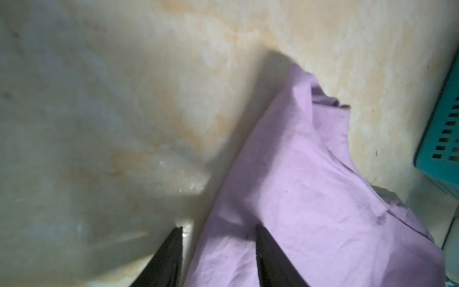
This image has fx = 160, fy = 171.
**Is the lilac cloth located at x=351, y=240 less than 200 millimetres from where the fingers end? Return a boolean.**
true

